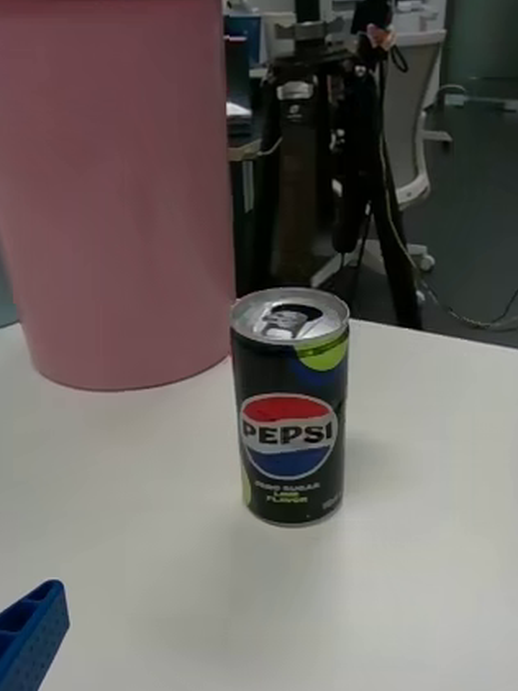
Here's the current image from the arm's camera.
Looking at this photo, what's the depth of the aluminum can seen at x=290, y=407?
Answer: 27.4 centimetres
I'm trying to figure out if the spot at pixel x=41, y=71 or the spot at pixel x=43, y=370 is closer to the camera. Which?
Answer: The spot at pixel x=41, y=71
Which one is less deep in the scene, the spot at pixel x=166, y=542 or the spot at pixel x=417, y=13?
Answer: The spot at pixel x=166, y=542
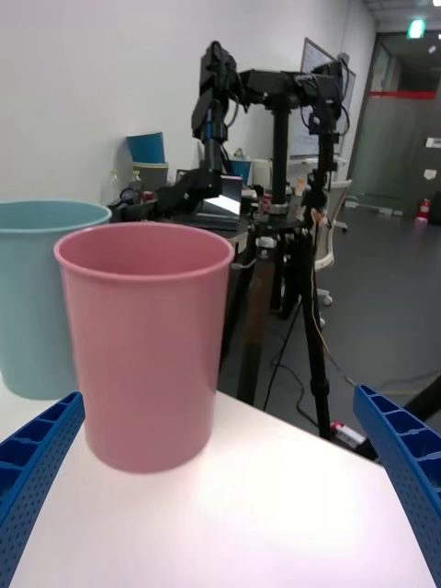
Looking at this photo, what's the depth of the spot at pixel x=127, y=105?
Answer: 187.0 centimetres
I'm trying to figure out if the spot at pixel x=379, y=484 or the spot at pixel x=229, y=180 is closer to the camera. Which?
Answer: The spot at pixel x=379, y=484
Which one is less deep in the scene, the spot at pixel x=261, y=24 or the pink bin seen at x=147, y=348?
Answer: The pink bin seen at x=147, y=348
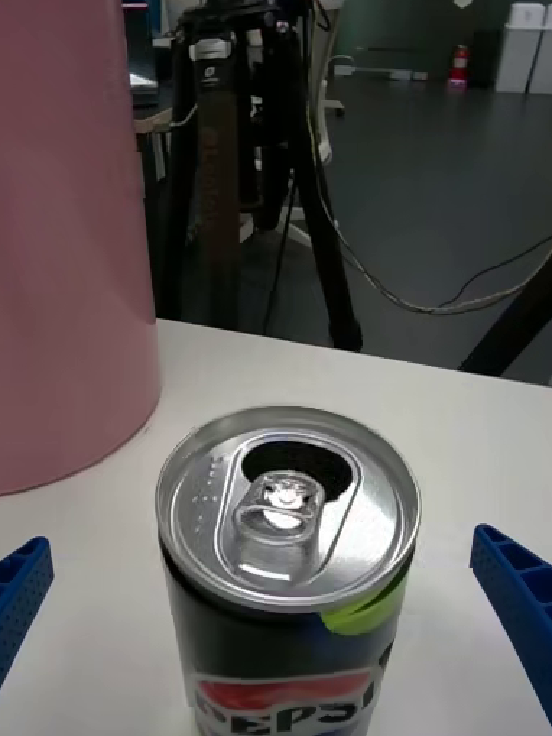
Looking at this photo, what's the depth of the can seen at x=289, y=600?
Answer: 9.2 centimetres
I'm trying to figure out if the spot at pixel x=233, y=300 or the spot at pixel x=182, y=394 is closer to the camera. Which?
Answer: The spot at pixel x=182, y=394
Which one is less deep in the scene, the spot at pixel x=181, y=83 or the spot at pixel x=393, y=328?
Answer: The spot at pixel x=181, y=83
